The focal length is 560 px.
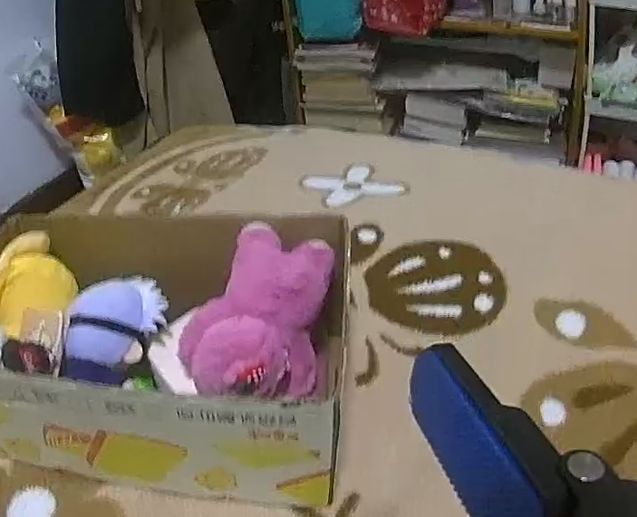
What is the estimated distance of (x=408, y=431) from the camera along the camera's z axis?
1.156 feet

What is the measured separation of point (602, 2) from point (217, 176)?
86.9cm

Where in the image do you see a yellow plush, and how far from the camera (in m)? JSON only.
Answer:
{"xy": [24, 279], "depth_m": 0.329}

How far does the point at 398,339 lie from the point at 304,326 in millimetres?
121

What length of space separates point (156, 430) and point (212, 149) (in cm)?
51.0

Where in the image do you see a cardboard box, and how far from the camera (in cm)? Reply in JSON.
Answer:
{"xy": [142, 438], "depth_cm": 27.2}

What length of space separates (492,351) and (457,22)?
928mm

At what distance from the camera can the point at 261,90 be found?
1347mm

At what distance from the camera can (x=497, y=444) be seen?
0.085 m

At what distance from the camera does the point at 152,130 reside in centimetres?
129.7

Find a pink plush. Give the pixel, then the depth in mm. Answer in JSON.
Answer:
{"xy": [260, 325], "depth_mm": 301}

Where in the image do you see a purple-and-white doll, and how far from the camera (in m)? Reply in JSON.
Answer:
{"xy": [110, 320], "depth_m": 0.320}

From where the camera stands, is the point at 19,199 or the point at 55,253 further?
the point at 19,199

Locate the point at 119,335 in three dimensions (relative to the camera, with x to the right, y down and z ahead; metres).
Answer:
(-0.118, 0.048, 0.320)

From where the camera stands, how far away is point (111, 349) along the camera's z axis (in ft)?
1.041

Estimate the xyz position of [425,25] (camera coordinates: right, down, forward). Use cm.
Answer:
(23.9, -46.4, 107.4)

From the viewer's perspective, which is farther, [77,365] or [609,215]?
[609,215]

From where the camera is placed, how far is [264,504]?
1.024ft

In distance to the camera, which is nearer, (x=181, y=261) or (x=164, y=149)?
(x=181, y=261)

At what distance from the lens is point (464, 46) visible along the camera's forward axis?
1184 mm

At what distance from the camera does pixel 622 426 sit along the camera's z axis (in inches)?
13.04
